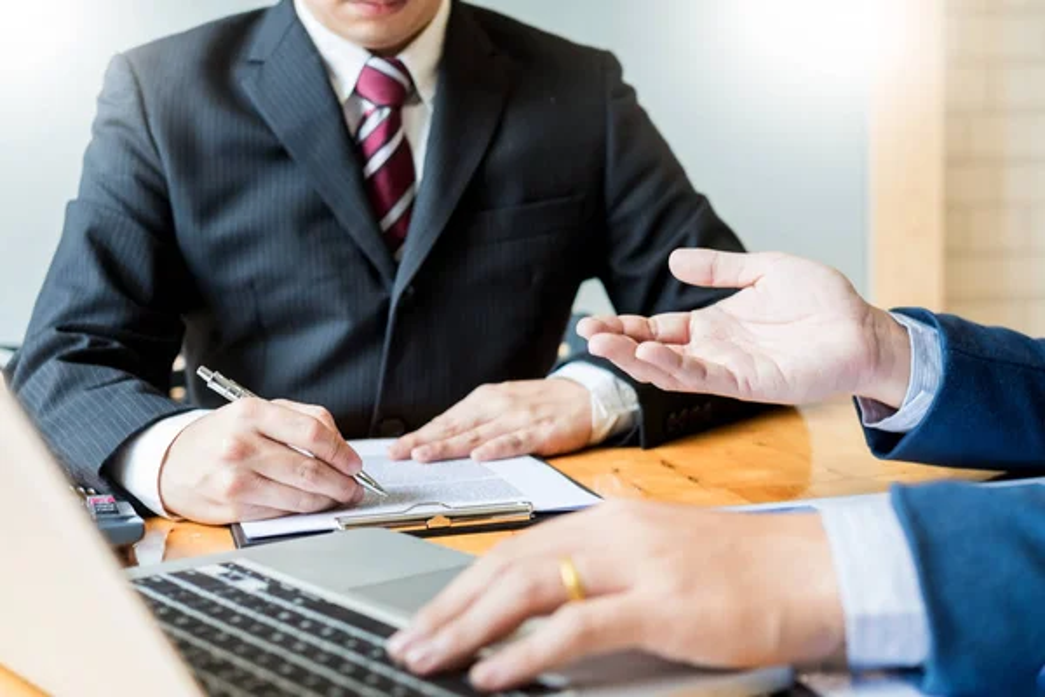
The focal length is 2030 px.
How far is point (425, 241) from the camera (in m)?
1.582
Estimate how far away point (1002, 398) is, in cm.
121.0
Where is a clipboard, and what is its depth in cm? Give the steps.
Location: (439, 514)
Edges: (234, 539), (596, 493)
Size in the image = sqrt((596 - 234)^2 + (539 - 493)^2) = 365 px
Physical size: about 20.9 cm
Distance from the camera = focal length * physical size / size in the image = 2030 * 20.9 / 365 = 116.2 cm
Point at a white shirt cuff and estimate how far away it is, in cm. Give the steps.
Location: (876, 586)
Edges: (856, 500), (897, 666)
Size in the image = sqrt((897 - 856)^2 + (666 - 500)^2) = 171 px
Physical size: about 7.3 cm
Distance from the camera = focal length * physical size / size in the image = 2030 * 7.3 / 171 = 86.7 cm
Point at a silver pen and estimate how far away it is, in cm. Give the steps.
Location: (242, 392)
Edges: (197, 368), (385, 495)
Size in the image = sqrt((385 - 197)^2 + (495 - 368)^2) = 227 px
Physical size: about 14.4 cm
Distance from the camera = focal length * physical size / size in the image = 2030 * 14.4 / 227 = 128.8 cm
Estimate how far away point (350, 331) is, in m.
1.598
